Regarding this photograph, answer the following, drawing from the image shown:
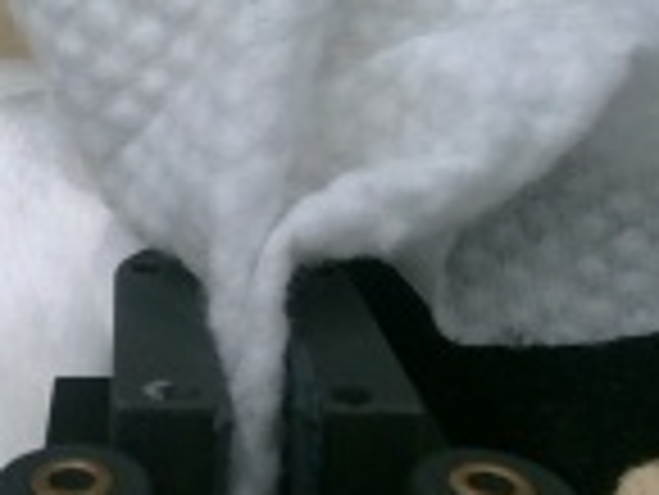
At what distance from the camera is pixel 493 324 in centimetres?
11.4

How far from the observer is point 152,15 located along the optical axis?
0.306ft

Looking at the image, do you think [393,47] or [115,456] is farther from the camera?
[393,47]

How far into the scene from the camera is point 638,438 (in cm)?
11.7

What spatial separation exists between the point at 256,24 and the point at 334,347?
1.17 inches

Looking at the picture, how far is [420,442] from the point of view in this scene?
0.078m

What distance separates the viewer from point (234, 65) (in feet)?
0.298

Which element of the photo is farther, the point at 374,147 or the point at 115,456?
the point at 374,147

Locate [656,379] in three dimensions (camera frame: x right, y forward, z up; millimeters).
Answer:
(35, 117, -14)

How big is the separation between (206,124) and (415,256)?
2.4 cm

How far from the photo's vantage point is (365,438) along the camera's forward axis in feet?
0.253

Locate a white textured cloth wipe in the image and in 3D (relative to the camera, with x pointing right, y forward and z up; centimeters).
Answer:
(434, 47), at (0.9, 9.7, 1.9)

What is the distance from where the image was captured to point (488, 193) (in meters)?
0.095

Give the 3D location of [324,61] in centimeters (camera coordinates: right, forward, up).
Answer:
(-0.1, 9.5, 1.8)

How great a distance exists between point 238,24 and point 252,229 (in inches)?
0.74

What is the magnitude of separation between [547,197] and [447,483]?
0.042 metres

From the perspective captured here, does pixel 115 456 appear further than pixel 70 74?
No

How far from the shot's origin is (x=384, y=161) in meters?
0.097
